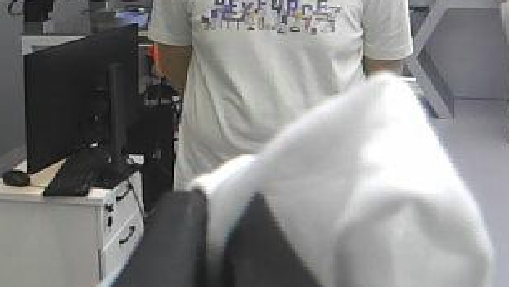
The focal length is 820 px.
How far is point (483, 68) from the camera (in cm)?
526.5
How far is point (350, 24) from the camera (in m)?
1.501
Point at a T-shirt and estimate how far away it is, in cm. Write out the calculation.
Pixel: (281, 14)
Edges: (192, 48), (406, 10)
Apparent size = √((406 − 192)² + (48 − 10)²) = 217 px
True size ≈ 41.2 cm
Depth = focal length × true size / apparent size = 820 × 41.2 / 217 = 155.7 cm
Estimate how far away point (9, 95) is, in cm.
394.8
